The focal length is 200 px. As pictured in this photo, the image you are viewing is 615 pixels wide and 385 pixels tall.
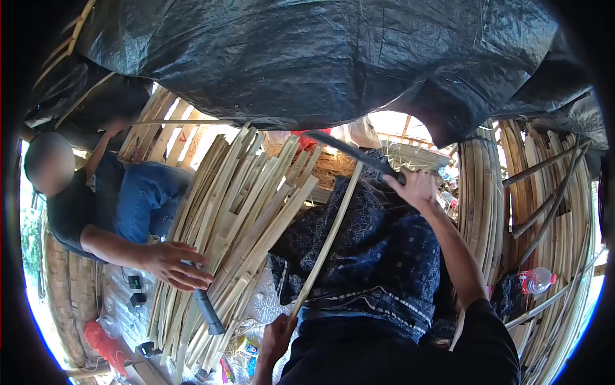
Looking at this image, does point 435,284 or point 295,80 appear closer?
point 435,284

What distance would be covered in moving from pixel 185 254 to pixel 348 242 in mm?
385

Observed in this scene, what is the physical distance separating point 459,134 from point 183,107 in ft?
4.033

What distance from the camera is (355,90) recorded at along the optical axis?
0.520 m

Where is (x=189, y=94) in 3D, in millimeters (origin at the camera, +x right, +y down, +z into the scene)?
(-432, -366, 521)

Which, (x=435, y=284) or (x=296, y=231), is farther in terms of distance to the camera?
(x=296, y=231)

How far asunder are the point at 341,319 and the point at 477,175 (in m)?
0.608

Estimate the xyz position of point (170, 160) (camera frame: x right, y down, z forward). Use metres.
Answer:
(-0.733, -0.198, 0.808)

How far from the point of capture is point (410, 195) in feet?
1.460

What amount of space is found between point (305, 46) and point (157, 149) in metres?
0.754

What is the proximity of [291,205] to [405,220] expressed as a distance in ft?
1.156

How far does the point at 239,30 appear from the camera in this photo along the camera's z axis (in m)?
0.307

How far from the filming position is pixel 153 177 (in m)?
0.515

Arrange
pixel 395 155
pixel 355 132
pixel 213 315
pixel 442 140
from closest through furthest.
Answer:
pixel 213 315
pixel 442 140
pixel 355 132
pixel 395 155

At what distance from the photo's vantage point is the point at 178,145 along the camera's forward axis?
2.723 ft

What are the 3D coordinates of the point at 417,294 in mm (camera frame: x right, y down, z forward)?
(272, 249, 415)

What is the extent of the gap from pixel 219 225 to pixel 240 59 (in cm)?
51.0

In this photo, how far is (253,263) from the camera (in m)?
0.585

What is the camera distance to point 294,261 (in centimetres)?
59.0

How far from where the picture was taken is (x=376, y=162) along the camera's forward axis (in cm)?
48.1

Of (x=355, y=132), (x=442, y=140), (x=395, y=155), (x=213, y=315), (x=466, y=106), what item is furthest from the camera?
(x=395, y=155)

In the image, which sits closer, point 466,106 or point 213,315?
point 466,106

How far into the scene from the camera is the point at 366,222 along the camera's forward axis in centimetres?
53.0
